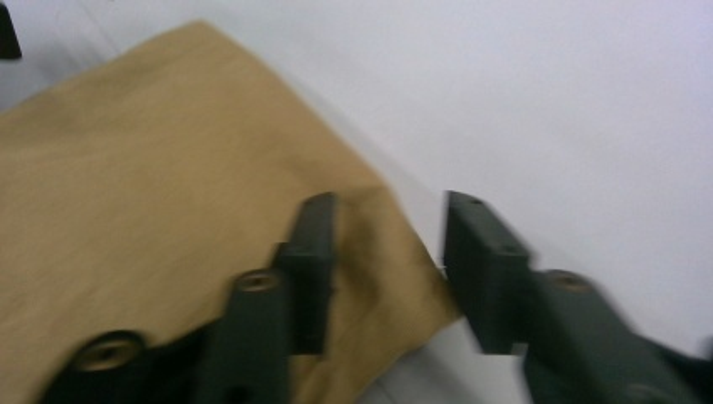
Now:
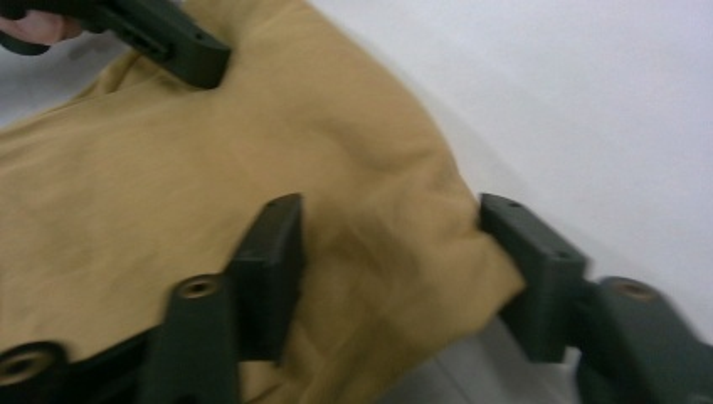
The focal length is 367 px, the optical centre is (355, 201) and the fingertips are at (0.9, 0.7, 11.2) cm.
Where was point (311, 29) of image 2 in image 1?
[264, 80]
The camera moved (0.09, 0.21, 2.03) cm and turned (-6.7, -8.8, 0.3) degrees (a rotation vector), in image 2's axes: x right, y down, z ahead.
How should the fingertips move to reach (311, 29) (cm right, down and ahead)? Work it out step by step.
Same point in image 1: (264, 80)
Lens distortion: small
Without the rotation = (264, 80) rotated by (6.7, 8.8, -0.3) degrees = (319, 35)
Shift in x = 319 - 311 = 8 px, too small to triangulate
Estimated depth ~ 15.3 cm
Right of the camera = (x - centre x) * depth / focal length = (311 - 355) * 15.3 / 367 = -1.8 cm
Down from the camera = (y - centre y) * depth / focal length = (29 - 201) * 15.3 / 367 = -7.2 cm
From the fingertips = (right, down, depth) - fingertips = (-1.8, -7.2, 15.3) - (0.9, 0.7, 11.2) = (-2.7, -7.9, 4.1) cm
Between the fingers? no
